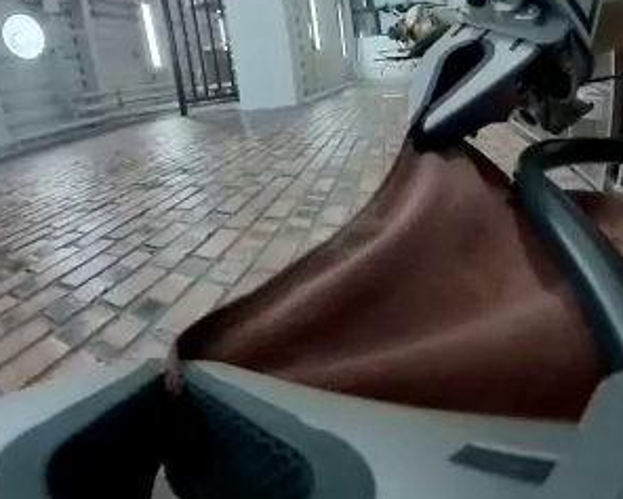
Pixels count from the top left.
Measured in 3D, the distance from the point at x=276, y=89 to the point at x=78, y=104 is 3.16 m.
Checking the point at x=125, y=194 against the point at x=188, y=51, the farther from the camera turns out to be the point at x=188, y=51.
The straight-line distance between the point at x=125, y=194 and the point at x=247, y=36 is 3.01 m.
The distance between the lens and the point at x=179, y=100 is 3.56 m.
The distance from the camera to the point at x=276, y=89 is 3.23 m.
The point at x=247, y=36 sits 2.99 m from the camera.
